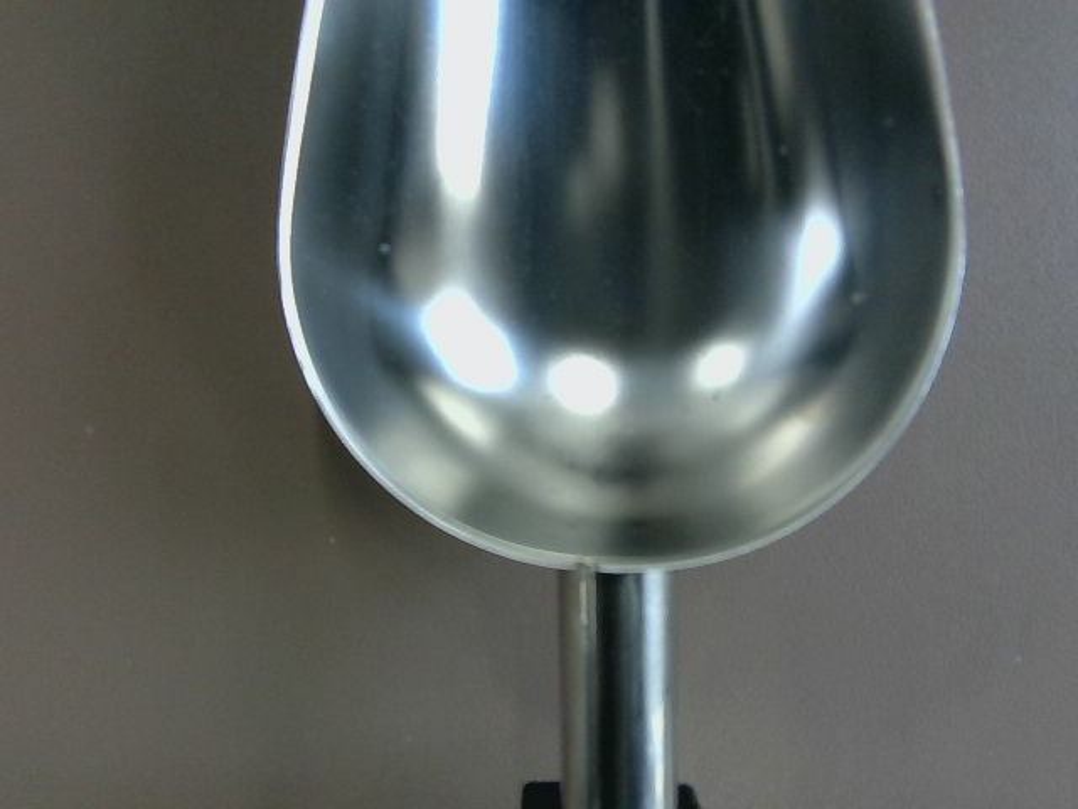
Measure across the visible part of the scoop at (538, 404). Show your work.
Physical span ≈ 9.0 cm
Endpoints: (319, 404), (917, 404)
Span in the image = 917 − 319 = 598 px
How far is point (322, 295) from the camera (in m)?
0.119
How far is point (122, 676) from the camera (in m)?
0.173
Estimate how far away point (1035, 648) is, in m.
0.166
